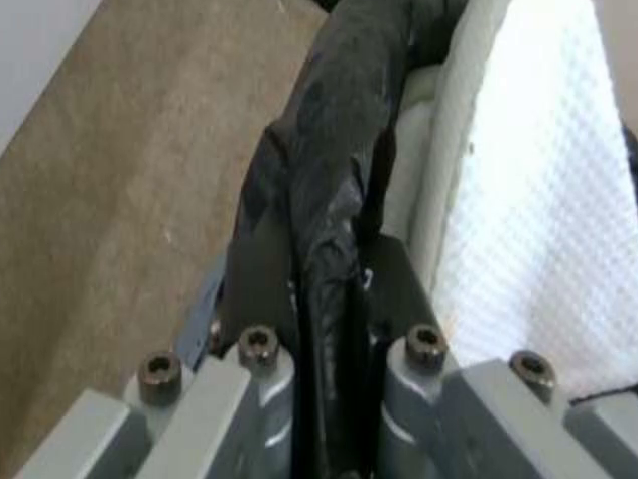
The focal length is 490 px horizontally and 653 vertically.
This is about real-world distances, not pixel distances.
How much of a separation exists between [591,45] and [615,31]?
0.899 metres

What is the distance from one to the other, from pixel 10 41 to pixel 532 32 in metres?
0.514

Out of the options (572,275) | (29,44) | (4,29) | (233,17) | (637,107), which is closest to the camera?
(572,275)

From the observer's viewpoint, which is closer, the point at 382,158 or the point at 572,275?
the point at 382,158

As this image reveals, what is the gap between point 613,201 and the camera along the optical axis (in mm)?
150

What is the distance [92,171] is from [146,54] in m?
0.183

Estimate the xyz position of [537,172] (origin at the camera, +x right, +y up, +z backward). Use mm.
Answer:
(57, 13, -136)

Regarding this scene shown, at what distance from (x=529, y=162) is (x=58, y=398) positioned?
0.484 metres

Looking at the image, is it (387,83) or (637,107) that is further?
(637,107)

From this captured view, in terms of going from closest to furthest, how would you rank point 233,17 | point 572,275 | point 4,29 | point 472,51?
point 472,51 < point 572,275 < point 4,29 < point 233,17

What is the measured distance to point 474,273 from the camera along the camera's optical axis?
132mm

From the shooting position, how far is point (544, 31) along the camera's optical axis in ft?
0.410

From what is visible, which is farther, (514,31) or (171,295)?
(171,295)

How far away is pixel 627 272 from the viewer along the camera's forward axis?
15.9 cm

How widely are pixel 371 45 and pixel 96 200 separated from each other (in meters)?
0.526

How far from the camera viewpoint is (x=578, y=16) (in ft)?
0.421

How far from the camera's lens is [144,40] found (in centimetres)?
70.9

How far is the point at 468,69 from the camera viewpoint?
4.66 inches

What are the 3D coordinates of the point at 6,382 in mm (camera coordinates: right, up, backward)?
(-307, -106, -456)

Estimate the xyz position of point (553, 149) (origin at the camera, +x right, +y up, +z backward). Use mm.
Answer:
(61, 18, -136)

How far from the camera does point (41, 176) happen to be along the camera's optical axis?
1.810 ft

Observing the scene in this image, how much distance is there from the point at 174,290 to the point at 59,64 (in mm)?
282

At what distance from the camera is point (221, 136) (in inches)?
27.88
